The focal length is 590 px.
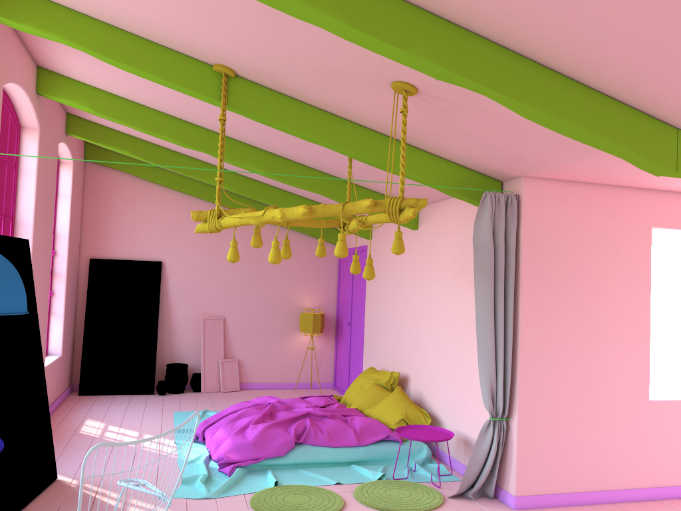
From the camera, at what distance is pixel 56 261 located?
8.76 m

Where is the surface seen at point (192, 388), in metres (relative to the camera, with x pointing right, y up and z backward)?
(-2.52, -2.14, -10.03)

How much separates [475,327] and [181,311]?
5940mm

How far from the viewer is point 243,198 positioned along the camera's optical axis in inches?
412

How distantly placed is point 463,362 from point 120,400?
5.61 meters

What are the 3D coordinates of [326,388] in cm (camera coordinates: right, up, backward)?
(-25, -232, -1089)

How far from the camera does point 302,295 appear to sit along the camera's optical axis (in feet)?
35.5

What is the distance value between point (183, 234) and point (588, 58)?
8206 millimetres

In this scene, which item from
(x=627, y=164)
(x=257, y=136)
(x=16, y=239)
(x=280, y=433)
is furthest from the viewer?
(x=257, y=136)

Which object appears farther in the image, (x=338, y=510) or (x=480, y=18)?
(x=338, y=510)

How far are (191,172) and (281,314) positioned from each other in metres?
3.31

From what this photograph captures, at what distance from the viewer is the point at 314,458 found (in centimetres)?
610

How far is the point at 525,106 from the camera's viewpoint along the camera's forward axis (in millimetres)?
3355

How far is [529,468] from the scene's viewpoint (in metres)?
5.20

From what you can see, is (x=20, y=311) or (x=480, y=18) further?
(x=480, y=18)

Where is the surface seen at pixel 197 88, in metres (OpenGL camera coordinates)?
(-1.18, 1.43, -4.84)

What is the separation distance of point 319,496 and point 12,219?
4445 millimetres

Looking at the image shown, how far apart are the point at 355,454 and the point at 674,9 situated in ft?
16.3

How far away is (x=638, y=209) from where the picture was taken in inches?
221

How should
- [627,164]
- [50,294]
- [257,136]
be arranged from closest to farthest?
1. [627,164]
2. [257,136]
3. [50,294]

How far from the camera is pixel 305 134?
5.08 m

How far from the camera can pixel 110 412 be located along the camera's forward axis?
8.28 m

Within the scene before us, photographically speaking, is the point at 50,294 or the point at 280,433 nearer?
the point at 280,433
